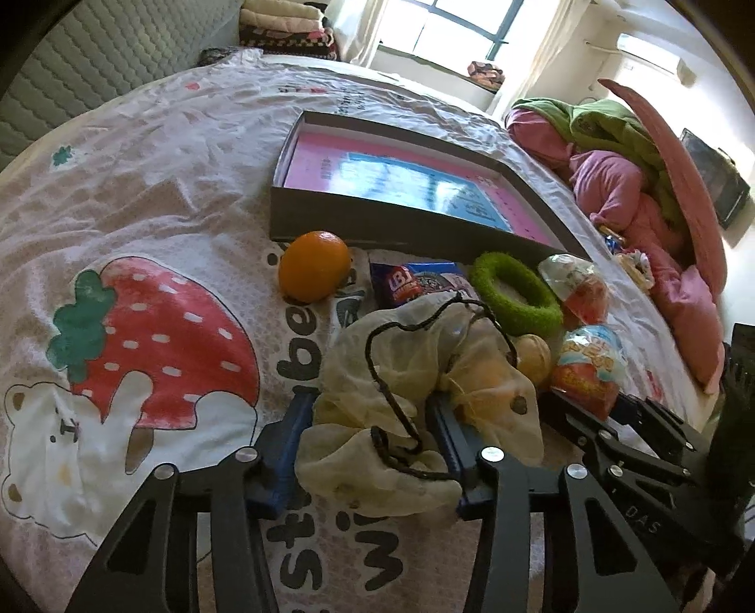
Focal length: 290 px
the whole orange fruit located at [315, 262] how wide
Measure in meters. 0.031
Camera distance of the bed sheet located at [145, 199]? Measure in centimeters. 15.3
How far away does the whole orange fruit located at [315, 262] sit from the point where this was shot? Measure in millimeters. 135
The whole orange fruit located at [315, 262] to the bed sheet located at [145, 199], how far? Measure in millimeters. 158
